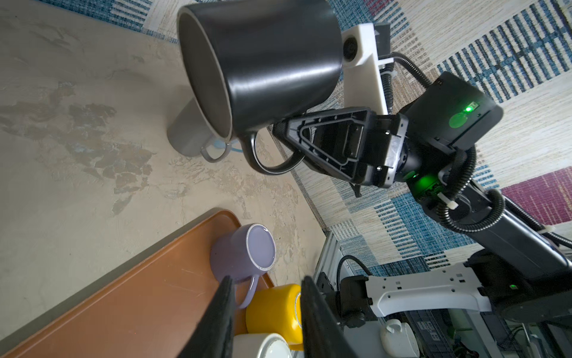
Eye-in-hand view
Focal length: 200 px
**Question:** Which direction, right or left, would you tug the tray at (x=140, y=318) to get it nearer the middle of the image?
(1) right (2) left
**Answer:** 1

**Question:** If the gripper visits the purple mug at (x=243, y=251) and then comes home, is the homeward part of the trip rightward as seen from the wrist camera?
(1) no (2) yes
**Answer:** 2

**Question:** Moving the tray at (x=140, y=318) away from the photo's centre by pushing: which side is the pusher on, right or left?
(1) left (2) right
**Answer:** 2

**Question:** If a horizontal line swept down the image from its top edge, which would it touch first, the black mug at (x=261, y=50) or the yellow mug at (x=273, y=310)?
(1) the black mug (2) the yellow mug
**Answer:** 1

